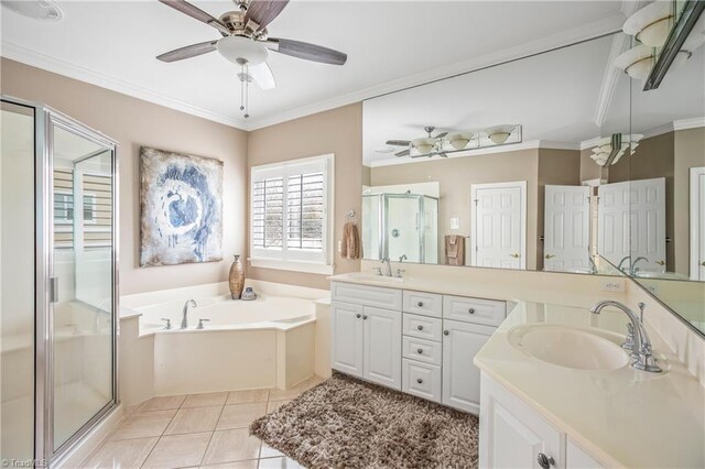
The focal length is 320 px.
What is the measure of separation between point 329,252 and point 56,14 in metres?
2.59

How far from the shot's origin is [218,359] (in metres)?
2.60

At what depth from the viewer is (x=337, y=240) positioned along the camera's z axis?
3.26 meters

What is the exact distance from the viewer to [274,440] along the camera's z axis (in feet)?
6.41

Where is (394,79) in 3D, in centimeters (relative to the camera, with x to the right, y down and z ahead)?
(37, -137, 279)

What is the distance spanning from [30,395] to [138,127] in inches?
92.6

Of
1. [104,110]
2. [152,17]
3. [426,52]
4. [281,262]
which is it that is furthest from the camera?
[281,262]

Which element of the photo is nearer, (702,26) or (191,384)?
(702,26)

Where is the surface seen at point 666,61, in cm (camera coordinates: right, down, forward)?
(124, -68, 125)

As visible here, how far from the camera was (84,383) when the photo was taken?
203 cm

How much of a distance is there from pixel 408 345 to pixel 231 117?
320cm

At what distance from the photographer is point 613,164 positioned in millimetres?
1954

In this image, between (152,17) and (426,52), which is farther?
(426,52)

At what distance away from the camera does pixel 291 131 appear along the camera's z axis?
11.8 feet

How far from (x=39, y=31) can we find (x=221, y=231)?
7.00 ft

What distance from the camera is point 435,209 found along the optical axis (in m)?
2.68

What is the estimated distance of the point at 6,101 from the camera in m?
1.50

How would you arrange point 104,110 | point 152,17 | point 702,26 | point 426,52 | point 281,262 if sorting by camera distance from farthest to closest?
point 281,262
point 104,110
point 426,52
point 152,17
point 702,26

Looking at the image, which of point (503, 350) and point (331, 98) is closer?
point (503, 350)

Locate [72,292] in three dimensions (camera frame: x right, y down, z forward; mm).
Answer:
(-1746, 360, 1974)

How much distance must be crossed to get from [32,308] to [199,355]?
1195mm

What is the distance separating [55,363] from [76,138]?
134 centimetres

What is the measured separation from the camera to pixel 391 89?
285 centimetres
